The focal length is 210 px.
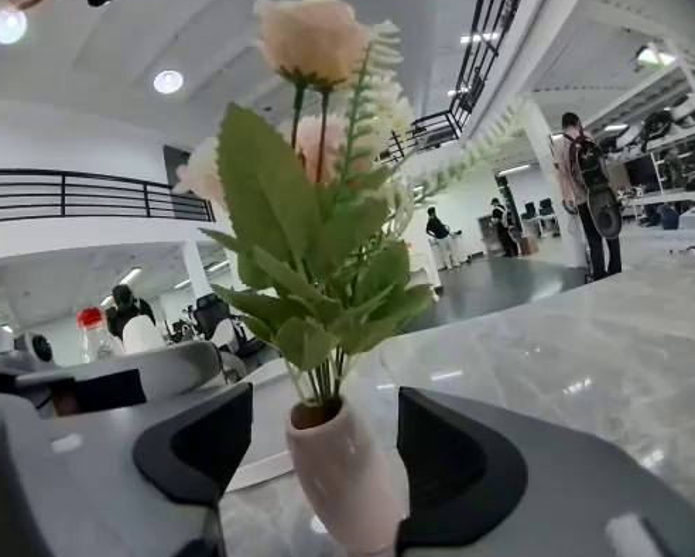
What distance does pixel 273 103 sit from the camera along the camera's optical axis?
4.78 meters

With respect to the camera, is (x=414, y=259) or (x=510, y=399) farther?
(x=414, y=259)

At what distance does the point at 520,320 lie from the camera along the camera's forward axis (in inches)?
13.88

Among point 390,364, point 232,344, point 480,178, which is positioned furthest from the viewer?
point 480,178

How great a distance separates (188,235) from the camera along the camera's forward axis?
11.416ft

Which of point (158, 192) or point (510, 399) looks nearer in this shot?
point (510, 399)

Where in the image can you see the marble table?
(608, 358)

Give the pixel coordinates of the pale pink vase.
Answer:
(345,485)

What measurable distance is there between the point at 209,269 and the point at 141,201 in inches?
139.81

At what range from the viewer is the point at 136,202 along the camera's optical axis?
8.730 ft

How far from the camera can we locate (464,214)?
5034 mm

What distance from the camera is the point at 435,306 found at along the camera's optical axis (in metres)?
2.77

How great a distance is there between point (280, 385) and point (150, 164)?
541.9 cm

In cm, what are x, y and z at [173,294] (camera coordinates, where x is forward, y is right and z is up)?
(683.6, -683.2, -58.1)

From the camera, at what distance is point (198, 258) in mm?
3492

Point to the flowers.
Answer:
[304, 217]

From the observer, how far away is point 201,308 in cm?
244.0

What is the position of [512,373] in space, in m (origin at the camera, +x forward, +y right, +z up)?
(0.229, 0.215, -0.119)

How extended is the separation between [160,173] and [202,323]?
355.3 cm

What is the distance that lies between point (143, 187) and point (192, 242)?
4.689ft
